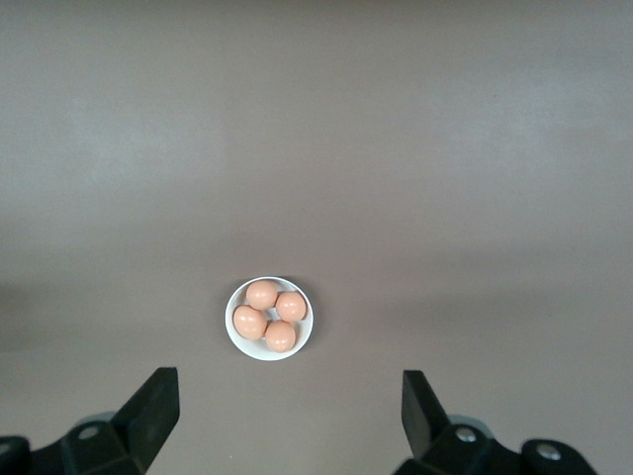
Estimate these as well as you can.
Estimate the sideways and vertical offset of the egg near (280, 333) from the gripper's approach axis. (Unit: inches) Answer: 1.5 inches left, 4.3 inches down.
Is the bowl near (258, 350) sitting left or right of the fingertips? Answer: Left.
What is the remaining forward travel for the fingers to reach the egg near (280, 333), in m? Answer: 0.342 meters.
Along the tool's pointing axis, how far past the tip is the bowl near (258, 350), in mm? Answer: 356 millimeters.
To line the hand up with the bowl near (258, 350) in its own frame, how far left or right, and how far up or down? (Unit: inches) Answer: 2.7 inches left, 5.4 inches down.
